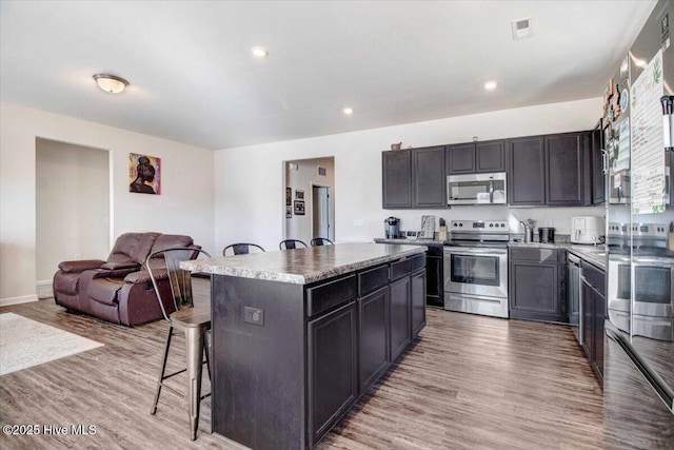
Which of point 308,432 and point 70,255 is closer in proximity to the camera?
point 308,432

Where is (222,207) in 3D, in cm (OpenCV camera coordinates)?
(-258, -40, 740)

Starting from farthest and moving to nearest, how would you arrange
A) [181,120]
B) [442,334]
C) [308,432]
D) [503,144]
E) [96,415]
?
[181,120], [503,144], [442,334], [96,415], [308,432]

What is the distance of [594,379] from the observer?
8.04ft

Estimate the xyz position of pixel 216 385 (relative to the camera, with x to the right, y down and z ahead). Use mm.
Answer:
(-668, 887, 1818)

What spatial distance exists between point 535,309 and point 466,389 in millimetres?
2082

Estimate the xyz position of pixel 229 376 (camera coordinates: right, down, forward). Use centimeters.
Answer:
(-58, 82, 178)

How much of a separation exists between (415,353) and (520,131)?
348 cm

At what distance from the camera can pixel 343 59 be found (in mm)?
3213

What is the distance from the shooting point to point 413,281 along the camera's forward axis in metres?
3.00

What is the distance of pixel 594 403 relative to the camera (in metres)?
2.15

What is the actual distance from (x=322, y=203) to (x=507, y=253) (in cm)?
523

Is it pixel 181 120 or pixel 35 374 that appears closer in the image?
pixel 35 374

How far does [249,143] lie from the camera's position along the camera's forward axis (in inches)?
269

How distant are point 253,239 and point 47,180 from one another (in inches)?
154

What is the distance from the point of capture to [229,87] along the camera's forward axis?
3.90 metres

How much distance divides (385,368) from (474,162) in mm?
3150

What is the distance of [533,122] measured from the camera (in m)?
4.50

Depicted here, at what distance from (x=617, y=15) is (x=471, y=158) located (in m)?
2.11

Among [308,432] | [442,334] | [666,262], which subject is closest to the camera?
[666,262]

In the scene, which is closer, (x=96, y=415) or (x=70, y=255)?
(x=96, y=415)

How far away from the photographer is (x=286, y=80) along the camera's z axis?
12.1 ft

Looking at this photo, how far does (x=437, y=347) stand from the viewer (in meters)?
3.12
